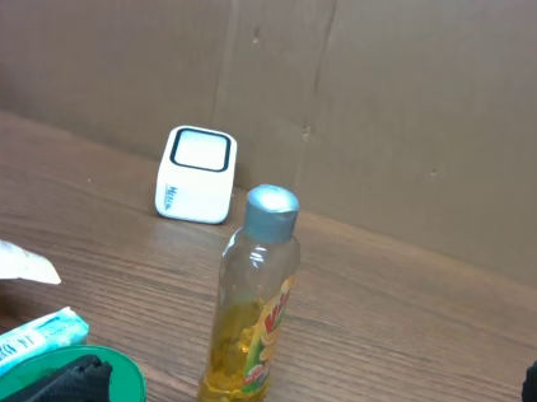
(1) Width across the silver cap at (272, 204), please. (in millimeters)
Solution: Approx. 28 millimeters.
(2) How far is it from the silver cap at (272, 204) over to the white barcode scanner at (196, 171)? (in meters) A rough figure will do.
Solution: Approx. 0.31 meters.
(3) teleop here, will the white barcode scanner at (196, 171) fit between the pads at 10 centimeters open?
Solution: Yep.
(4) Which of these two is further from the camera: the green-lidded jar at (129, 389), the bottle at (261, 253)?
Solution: The bottle.
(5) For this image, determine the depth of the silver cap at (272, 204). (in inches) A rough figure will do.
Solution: Approx. 9 inches.
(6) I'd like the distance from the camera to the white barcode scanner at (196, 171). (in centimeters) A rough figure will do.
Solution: Approx. 51 centimeters.
